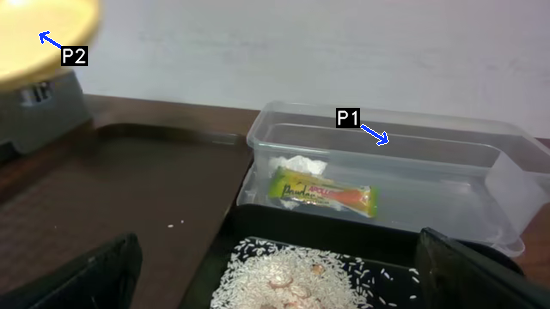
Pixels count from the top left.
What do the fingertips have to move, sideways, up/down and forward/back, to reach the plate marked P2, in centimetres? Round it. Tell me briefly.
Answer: Move the gripper 27 centimeters to the left, 6 centimeters up and 27 centimeters forward.
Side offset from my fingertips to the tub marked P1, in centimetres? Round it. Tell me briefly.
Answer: It comes to 16 centimeters to the right.
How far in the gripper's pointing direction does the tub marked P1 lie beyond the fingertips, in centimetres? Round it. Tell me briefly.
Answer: 29 centimeters along the approach axis.
